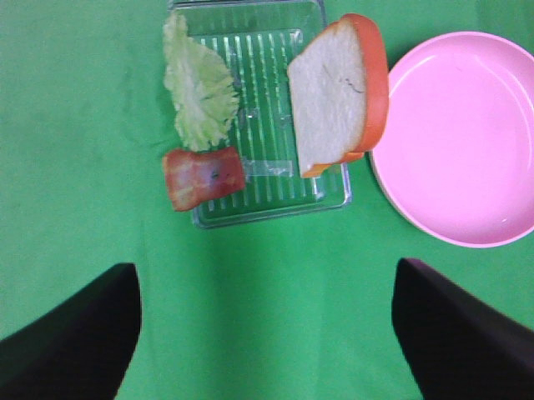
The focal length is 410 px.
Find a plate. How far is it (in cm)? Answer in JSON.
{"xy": [451, 157], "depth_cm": 41.6}
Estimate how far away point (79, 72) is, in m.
0.369
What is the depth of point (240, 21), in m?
0.378
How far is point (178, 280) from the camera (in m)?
0.367
